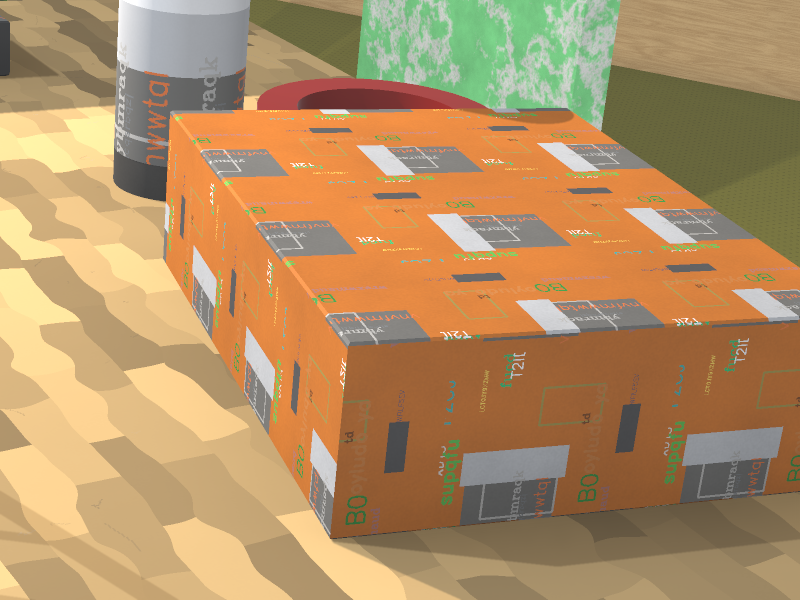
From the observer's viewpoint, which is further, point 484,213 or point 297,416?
point 484,213

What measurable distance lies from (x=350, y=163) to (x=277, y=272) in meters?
0.092

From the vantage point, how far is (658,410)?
47.9 centimetres

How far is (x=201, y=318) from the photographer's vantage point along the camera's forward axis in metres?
0.582

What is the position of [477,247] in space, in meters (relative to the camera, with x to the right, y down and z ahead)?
(0.024, -0.016, 0.510)

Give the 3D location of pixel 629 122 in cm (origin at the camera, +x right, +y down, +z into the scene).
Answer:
(44.7, -34.6, 326.6)

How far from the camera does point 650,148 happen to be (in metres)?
3.116

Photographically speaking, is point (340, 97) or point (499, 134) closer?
point (499, 134)

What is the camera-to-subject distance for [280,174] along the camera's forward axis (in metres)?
0.556

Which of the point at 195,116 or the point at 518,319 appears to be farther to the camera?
the point at 195,116

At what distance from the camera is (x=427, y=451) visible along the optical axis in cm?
45.7

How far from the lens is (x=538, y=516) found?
1.571 ft

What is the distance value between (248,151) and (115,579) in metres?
0.192

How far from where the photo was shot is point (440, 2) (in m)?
2.710

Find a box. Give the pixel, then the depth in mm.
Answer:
(482,315), 461 mm

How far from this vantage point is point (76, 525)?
452 millimetres

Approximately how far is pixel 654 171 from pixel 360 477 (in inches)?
7.96
